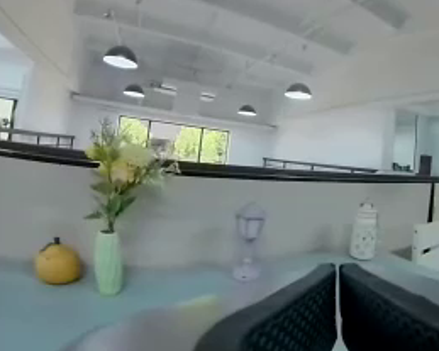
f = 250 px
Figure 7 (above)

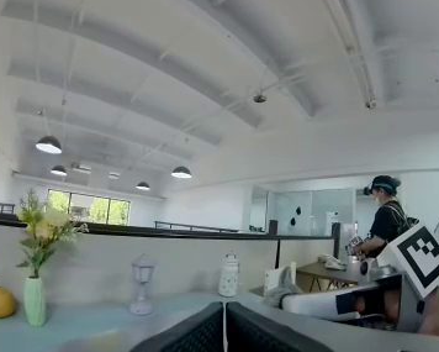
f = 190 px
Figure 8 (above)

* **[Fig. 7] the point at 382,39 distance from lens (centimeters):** 362
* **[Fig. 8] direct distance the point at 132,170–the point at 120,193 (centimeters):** 82
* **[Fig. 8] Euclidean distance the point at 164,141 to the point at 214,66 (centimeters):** 276
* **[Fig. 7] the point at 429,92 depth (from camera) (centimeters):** 278
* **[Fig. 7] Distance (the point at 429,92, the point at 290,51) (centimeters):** 301
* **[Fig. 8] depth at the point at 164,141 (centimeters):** 528
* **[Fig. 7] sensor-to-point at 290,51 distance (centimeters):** 483
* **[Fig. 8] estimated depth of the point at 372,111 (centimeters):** 294
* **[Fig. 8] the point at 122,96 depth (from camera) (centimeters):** 374
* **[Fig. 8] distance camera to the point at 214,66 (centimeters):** 312
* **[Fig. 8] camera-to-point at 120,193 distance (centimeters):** 503
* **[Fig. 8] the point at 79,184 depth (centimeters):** 483
